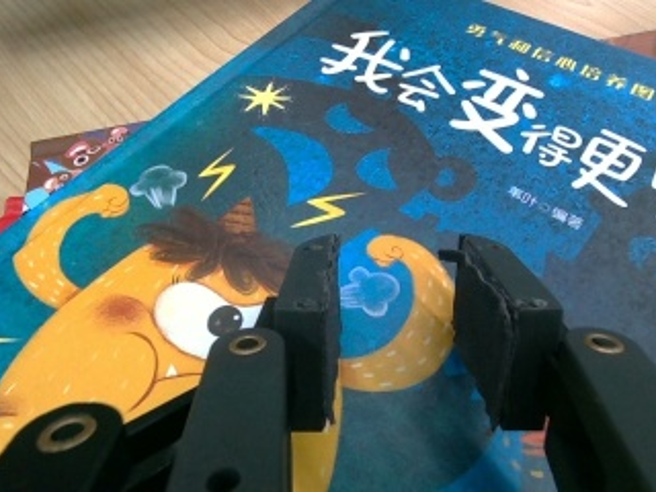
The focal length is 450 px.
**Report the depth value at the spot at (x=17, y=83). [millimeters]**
218

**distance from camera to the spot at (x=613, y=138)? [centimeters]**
13.7

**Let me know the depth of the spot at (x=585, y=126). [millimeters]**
141

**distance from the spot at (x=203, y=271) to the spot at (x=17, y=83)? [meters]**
0.169

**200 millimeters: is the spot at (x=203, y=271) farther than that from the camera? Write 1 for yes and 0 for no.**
0

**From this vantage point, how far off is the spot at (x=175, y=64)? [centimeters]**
21.8

